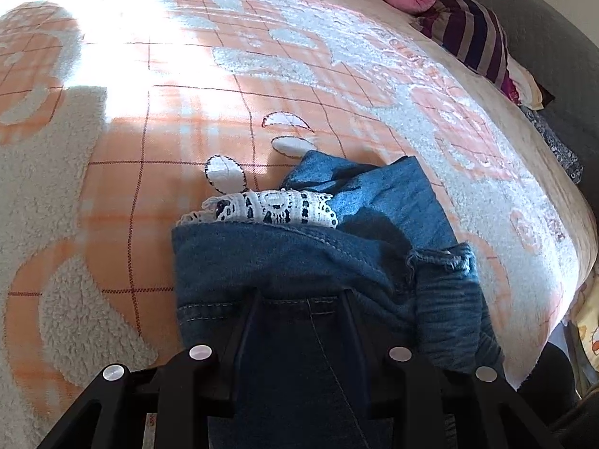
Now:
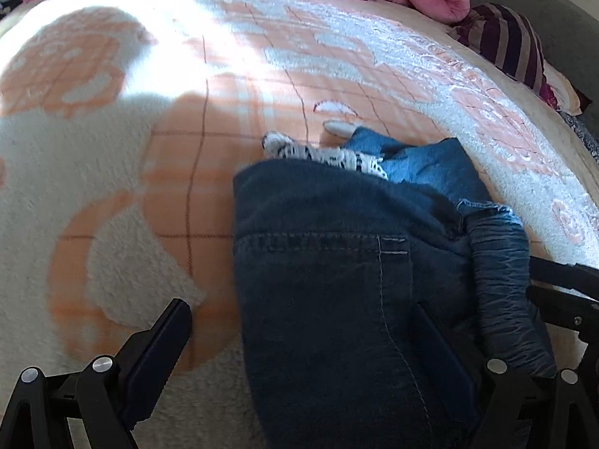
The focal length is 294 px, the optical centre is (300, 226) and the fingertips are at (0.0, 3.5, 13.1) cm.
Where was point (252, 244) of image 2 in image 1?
[195, 313]
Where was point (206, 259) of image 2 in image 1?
[153, 316]
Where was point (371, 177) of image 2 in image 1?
[316, 233]
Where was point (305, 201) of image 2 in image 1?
[245, 269]
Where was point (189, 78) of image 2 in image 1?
[129, 90]
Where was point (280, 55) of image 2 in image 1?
[230, 56]
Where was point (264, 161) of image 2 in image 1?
[201, 224]
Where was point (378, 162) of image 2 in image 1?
[326, 202]
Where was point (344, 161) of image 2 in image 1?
[289, 208]
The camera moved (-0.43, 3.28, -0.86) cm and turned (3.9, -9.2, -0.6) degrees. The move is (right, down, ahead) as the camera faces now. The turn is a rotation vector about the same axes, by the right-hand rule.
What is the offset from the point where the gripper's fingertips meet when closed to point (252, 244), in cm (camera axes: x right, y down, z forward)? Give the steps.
Same point in image 1: (195, 313)
Lens distortion: small
With the camera's turn undone = (195, 313) rotated by (-3.9, 9.2, 0.6) degrees = (243, 330)
Shift in y = 330 - 244 = 86 px
Pixels from centre = 330 - 226 = 104 px
Depth = (focal length * move down - pixels from centre * move ahead) / shift = (294 * 3.28 - 104 * (-0.86)) / 86 = (964.32 - (-89.44)) / 86 = 1053.76 / 86 = 12.3 cm
Right of the camera = (x - centre x) * depth / focal length = (252 - 300) * 12.3 / 294 = -2.0 cm
Down from the camera = (y - centre y) * depth / focal length = (244 - 226) * 12.3 / 294 = 0.8 cm
Offset = (right, down, depth) - fingertips = (-2.0, 0.8, 12.3) - (0.0, 3.5, 13.1) = (-2.0, -2.7, -0.8) cm
Would the fingertips close on that exact spot? no
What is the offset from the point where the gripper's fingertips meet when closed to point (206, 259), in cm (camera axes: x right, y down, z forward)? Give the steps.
Same point in image 1: (153, 316)
Lens distortion: too large to triangulate
Depth by eye: about 13.2 cm
Right of the camera: about -4.4 cm
Down from the camera: about 1.6 cm
Offset = (right, down, depth) - fingertips = (-4.4, 1.6, 13.2) - (0.0, 3.5, 13.1) = (-4.4, -1.9, 0.1) cm
Would the fingertips close on that exact spot? maybe
